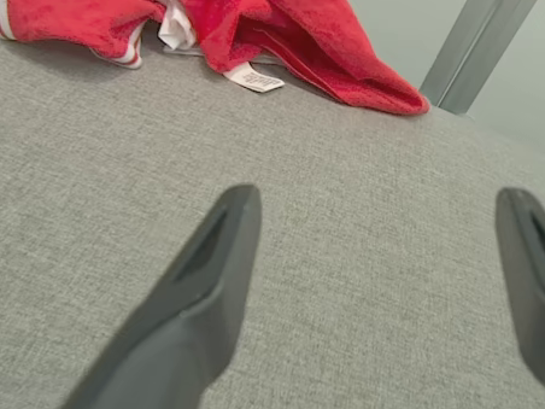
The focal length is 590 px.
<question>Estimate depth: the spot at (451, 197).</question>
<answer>approximately 33.1 cm</answer>
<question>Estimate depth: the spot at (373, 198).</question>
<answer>approximately 30.7 cm</answer>
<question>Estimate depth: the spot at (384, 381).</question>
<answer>approximately 22.4 cm</answer>
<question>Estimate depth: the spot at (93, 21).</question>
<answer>approximately 29.7 cm</answer>
